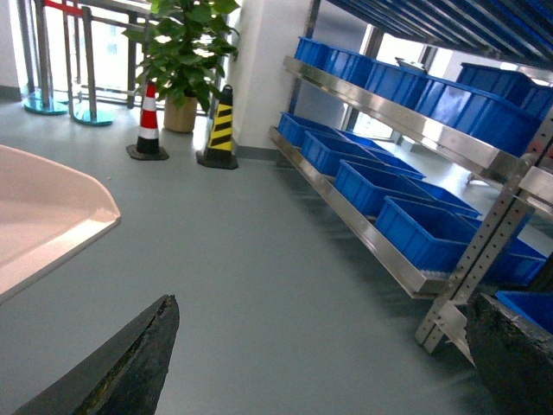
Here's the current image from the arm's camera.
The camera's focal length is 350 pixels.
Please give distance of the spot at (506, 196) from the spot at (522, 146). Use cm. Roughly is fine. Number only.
24
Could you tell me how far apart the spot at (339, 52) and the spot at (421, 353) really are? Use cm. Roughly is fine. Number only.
170
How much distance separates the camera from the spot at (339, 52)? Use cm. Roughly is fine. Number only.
206
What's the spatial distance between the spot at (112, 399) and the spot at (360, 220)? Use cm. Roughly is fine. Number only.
178
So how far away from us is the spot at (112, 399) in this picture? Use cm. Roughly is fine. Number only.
7
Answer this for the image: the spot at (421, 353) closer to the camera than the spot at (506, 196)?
No
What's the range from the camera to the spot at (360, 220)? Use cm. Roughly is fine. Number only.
180
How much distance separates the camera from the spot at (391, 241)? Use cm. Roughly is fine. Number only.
161
